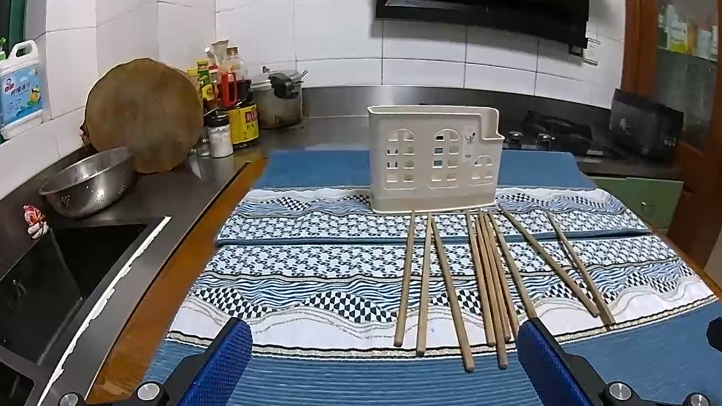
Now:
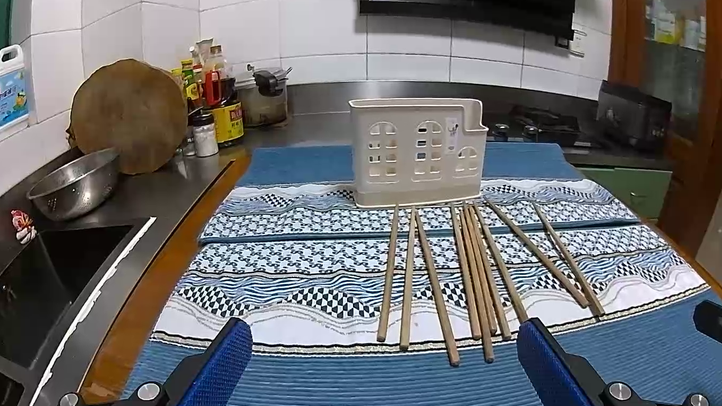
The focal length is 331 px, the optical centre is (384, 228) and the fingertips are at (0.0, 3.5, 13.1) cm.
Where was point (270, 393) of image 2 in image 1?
[288, 395]
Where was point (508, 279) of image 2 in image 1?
[522, 287]
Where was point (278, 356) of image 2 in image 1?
[296, 359]
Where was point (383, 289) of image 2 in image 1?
[400, 295]
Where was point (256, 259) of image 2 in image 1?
[274, 262]
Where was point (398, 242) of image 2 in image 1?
[414, 249]
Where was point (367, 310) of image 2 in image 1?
[384, 315]
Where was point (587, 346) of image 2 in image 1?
[597, 354]
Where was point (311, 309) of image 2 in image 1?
[329, 313]
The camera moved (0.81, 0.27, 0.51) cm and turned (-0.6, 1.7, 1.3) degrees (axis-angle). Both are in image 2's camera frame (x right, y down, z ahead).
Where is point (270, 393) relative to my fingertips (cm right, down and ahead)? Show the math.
Match in image 1: (288, 395)
Lens distortion: too large to triangulate
Depth ~ 21.5 cm
Right of the camera ~ -8.5 cm
Down from the camera ~ 12.4 cm
From the fingertips = (right, down, depth) - fingertips = (-8.5, 12.4, 21.5) - (0.0, 3.5, 13.1) = (-8.5, 8.9, 8.4) cm
Is that point where the fingertips would close? no
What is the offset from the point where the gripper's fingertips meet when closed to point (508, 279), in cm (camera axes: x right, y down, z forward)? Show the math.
Match in image 1: (522, 287)
Lens distortion: small
Without the rotation = (522, 287) rotated by (0.6, -1.7, -1.3) degrees = (512, 280)
Shift in x = 512 - 508 = 4 px, too small to triangulate
Depth ~ 32.0 cm
Right of the camera ~ 12.7 cm
Down from the camera ~ 5.3 cm
From the fingertips = (right, down, depth) - fingertips = (12.7, 5.3, 32.0) - (0.0, 3.5, 13.1) = (12.7, 1.8, 18.9) cm
Is that point where the fingertips would close? no
